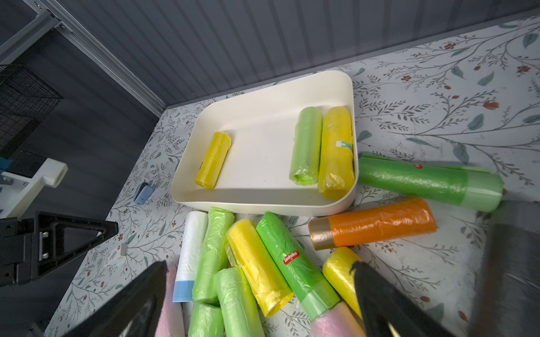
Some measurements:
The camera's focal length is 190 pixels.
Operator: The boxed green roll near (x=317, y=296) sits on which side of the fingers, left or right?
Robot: right
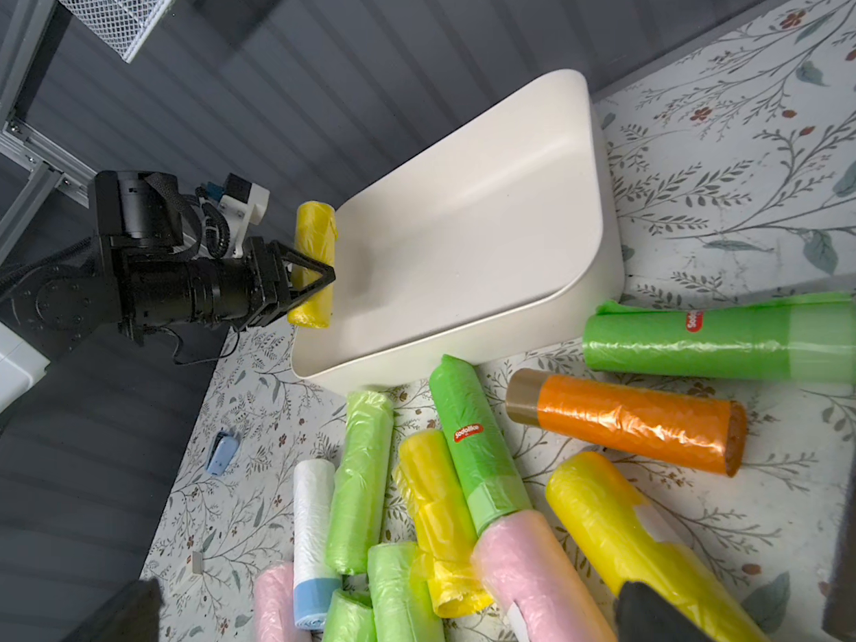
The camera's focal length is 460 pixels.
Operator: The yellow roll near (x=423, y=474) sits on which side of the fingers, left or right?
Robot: right
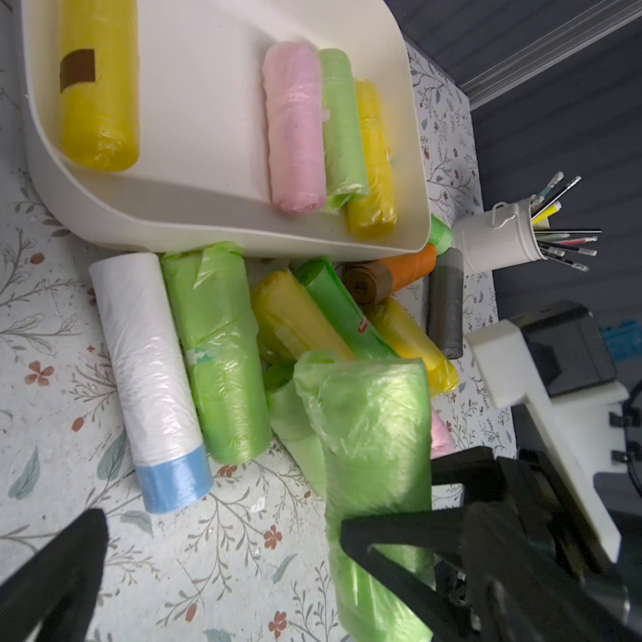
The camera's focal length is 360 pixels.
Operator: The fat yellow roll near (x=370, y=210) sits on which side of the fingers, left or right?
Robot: right
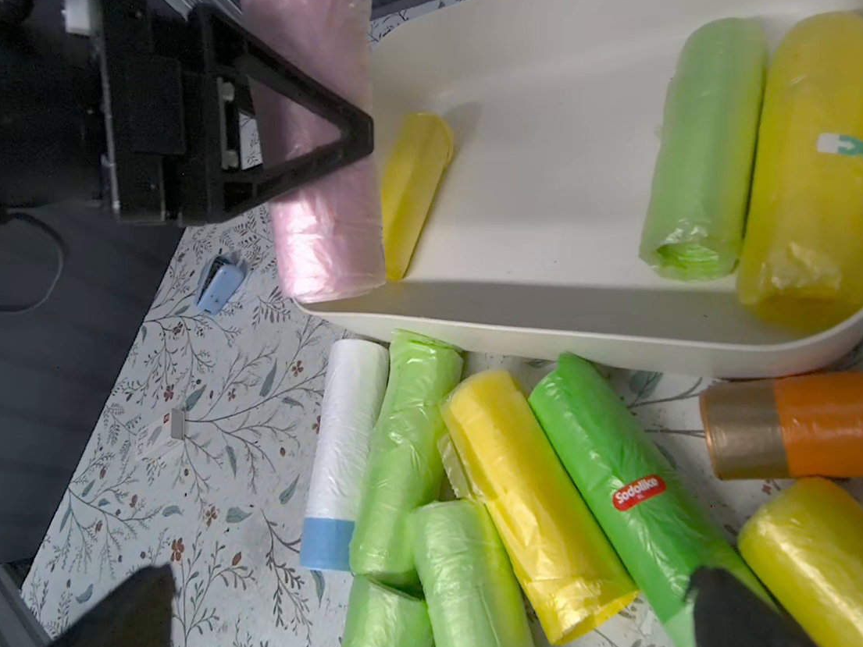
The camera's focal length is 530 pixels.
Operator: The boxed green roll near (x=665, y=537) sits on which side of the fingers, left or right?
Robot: right
